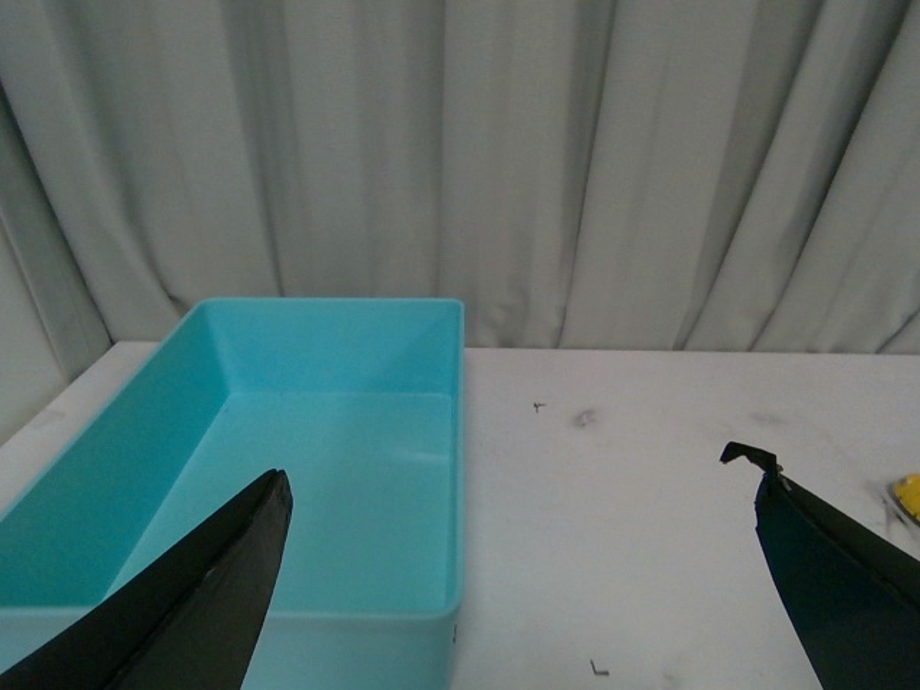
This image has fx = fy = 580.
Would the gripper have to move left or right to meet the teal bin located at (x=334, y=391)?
left
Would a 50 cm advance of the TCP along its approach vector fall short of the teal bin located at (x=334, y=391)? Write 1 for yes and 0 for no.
0
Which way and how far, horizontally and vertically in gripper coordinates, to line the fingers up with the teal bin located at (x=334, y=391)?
12.4 cm left and 22.8 cm down
